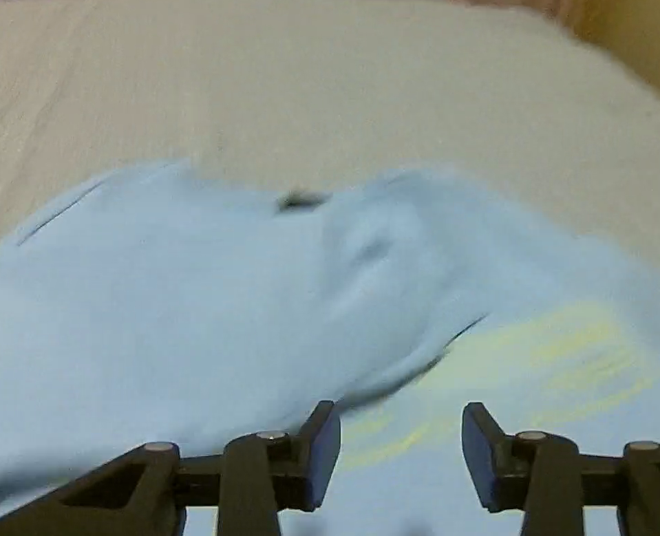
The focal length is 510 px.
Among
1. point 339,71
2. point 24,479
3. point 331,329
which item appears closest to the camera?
point 24,479

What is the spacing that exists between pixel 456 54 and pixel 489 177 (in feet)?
1.276

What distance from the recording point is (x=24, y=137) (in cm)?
44.0

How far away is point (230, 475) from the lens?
0.280 feet

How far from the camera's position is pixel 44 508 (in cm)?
6.7

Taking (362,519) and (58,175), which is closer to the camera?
(362,519)

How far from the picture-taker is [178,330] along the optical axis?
0.287 meters

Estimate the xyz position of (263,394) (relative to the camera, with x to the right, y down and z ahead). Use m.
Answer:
(-0.036, 0.066, 0.263)

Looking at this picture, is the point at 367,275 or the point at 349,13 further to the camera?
the point at 349,13

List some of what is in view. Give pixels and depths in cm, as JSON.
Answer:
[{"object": "yellow lettering", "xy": [555, 352], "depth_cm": 31.0}, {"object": "bed", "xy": [246, 77], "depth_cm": 59.6}, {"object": "light blue sweatshirt", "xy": [218, 318], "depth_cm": 29.9}]

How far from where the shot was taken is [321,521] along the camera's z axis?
212mm

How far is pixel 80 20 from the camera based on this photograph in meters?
0.721

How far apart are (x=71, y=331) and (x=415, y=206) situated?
0.283 meters

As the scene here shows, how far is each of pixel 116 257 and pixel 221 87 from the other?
0.317 metres

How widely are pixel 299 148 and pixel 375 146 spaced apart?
7.9 centimetres

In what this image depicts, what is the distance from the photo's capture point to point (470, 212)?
1.380 ft

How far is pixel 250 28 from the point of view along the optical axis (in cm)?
75.2

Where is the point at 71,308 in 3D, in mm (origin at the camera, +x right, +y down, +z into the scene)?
(-159, 23, 284)
